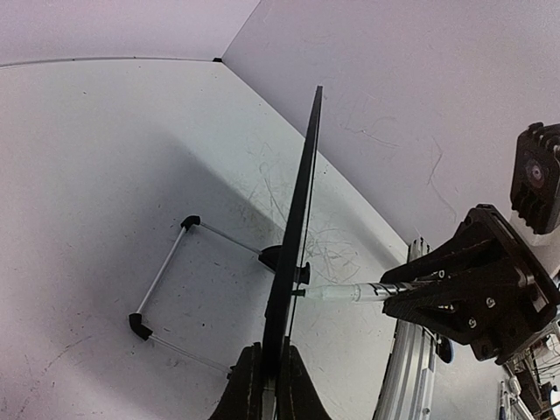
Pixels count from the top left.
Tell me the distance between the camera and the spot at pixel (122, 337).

21.5 cm

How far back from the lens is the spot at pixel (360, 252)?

54.1 cm

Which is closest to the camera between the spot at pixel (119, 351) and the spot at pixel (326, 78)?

The spot at pixel (119, 351)

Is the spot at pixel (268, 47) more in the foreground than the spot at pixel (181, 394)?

Nope

